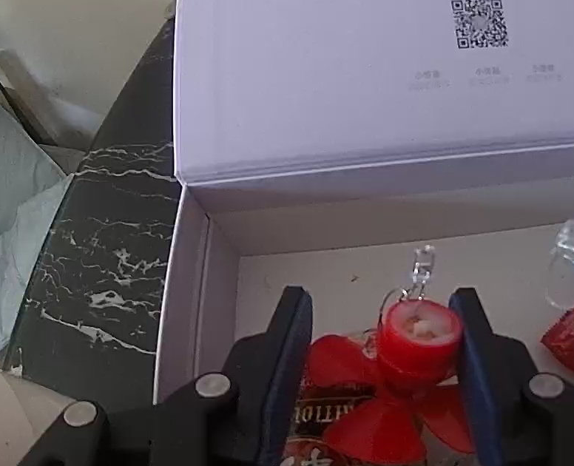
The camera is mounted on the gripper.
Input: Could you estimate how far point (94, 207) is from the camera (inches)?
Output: 9.9
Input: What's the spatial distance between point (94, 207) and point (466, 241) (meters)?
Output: 0.202
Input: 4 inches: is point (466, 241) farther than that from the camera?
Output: yes
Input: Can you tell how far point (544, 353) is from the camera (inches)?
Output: 6.0
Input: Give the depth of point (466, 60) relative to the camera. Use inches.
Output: 5.4
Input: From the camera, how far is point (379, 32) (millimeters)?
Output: 143
